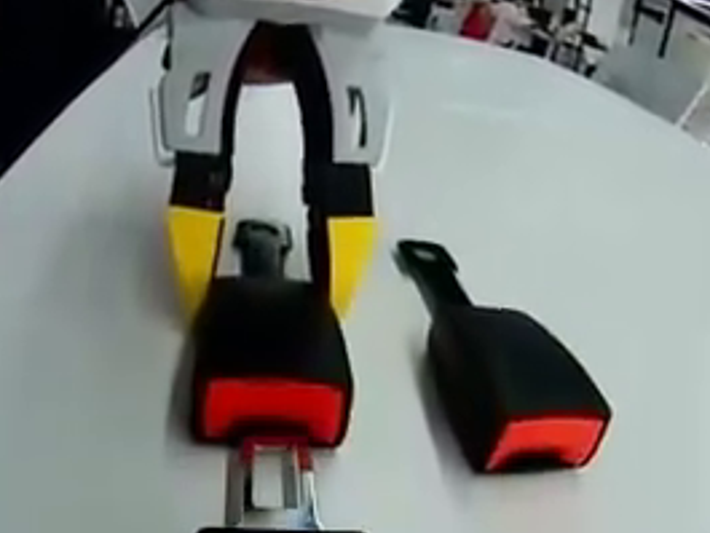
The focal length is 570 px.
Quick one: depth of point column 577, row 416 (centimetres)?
About 18.1 cm.
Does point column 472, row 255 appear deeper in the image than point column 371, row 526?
Yes.
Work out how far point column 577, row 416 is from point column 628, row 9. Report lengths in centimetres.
Looks like 631.7 cm.
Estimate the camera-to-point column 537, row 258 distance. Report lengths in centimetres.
Somewhere near 36.2 cm.
